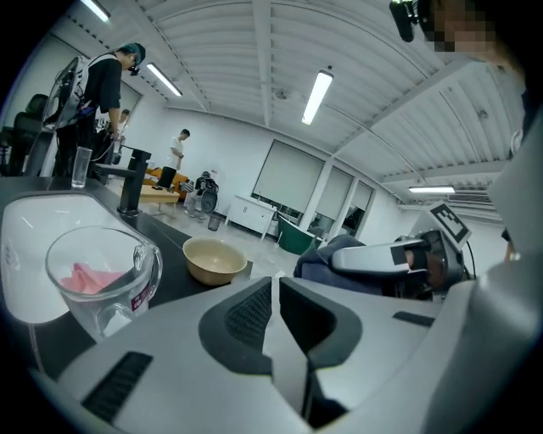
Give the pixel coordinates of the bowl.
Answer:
[214,258]

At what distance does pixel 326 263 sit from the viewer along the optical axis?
13.3cm

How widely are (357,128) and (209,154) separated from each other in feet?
12.02

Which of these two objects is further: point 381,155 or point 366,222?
point 366,222

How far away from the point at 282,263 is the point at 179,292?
6.995 feet

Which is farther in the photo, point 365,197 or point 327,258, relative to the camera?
point 365,197

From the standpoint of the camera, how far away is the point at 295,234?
9.057 feet

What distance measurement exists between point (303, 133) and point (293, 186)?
149.3 centimetres

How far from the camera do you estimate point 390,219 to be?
3495mm

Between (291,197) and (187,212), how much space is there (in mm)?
2651

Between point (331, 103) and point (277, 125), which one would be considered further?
point (277, 125)

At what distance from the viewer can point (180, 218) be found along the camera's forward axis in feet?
7.02

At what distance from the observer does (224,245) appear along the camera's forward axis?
0.27 m

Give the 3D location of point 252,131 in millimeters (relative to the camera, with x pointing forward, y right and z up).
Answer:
(3208, -589, 2367)

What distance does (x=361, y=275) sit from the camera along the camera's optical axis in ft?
0.34

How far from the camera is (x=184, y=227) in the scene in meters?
1.91

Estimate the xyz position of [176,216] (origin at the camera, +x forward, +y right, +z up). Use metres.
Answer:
(2.120, -1.869, -0.018)

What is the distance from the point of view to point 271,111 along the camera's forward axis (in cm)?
249.7
